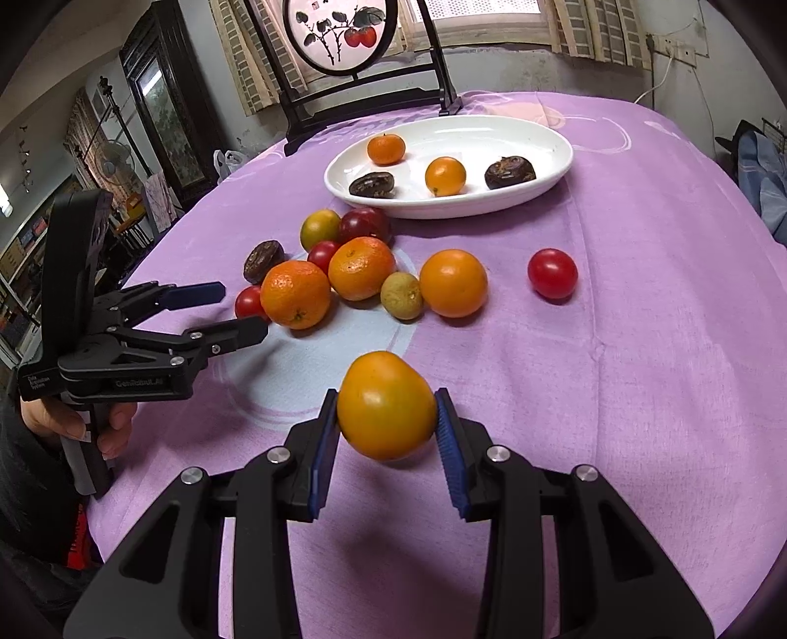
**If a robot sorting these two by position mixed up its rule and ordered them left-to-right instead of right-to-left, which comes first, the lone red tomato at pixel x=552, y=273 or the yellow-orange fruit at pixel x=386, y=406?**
the yellow-orange fruit

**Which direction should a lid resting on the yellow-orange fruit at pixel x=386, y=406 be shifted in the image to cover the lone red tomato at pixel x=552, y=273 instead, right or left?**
right

